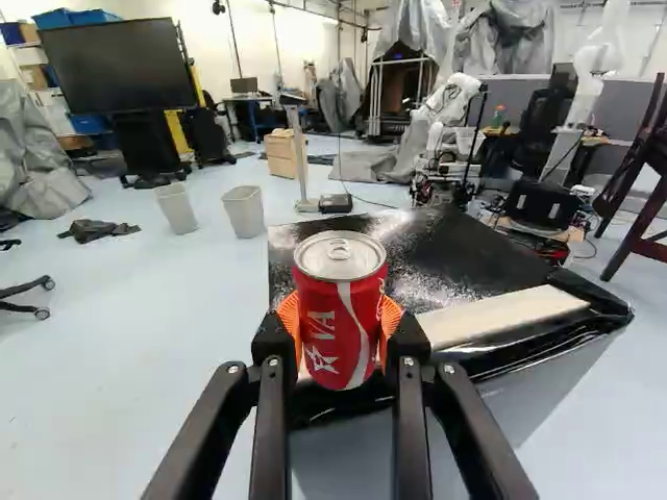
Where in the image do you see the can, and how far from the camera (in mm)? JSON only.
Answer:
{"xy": [340, 324], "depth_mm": 144}

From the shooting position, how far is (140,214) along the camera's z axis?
2.695 metres

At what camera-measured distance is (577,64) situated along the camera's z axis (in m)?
1.227

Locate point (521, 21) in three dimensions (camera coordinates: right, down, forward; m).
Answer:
(2.024, -2.728, 2.727)

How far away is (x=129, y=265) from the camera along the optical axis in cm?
186.3

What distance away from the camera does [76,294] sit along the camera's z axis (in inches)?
62.73

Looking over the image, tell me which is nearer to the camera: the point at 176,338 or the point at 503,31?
the point at 176,338

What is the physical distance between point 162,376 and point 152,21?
3.589 metres

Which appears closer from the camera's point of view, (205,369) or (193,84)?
(205,369)

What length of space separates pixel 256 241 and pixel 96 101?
2.914 metres

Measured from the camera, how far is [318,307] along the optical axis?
140 millimetres

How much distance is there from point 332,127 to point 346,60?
1.942m

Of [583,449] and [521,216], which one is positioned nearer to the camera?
[583,449]

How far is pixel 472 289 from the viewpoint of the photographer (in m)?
0.379

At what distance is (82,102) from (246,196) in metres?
2.684

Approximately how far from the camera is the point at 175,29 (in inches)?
103.21

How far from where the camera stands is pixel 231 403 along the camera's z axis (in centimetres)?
11.2

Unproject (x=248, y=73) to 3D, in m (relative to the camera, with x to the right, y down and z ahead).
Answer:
(-2.431, -4.786, 6.300)

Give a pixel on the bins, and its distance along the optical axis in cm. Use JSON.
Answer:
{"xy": [246, 214], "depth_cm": 207.6}
